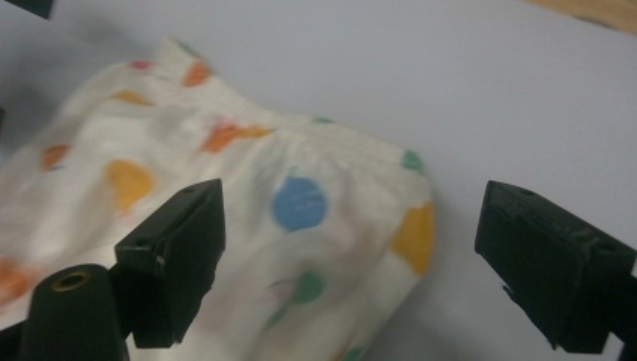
farther from viewpoint the spot at pixel [262, 84] vs the spot at pixel [238, 321] - The spot at pixel [262, 84].
farther from viewpoint the spot at pixel [364, 300] vs the spot at pixel [492, 235] - The spot at pixel [364, 300].
farther from viewpoint the spot at pixel [196, 84] vs the spot at pixel [311, 309] - The spot at pixel [196, 84].
measured depth of the spot at pixel [367, 330] - 5.0 in.
dist the spot at pixel [238, 321] to the spot at pixel [364, 300] - 1.9 in.
